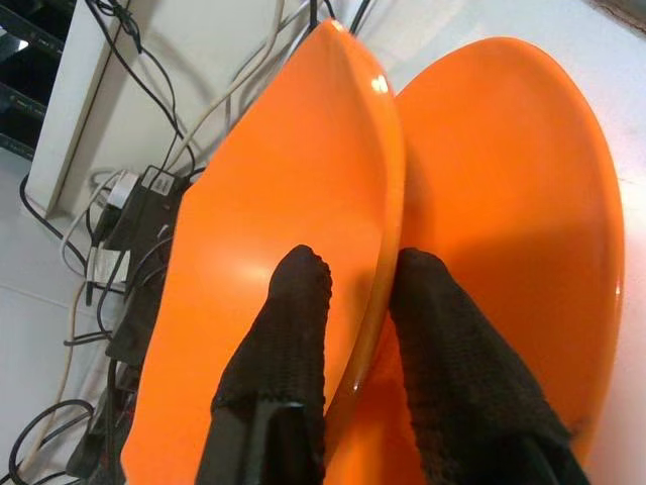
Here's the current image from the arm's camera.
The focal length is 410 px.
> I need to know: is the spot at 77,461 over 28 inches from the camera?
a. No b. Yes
a.
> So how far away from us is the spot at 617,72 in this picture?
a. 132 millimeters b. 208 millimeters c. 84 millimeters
a.
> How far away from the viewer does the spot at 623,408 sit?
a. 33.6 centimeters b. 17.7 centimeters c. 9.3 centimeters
c.
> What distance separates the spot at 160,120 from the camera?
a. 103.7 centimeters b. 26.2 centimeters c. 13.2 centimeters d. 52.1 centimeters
d.
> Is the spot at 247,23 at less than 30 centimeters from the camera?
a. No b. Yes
a.
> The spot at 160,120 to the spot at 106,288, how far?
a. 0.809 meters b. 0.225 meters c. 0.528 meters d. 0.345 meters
b.
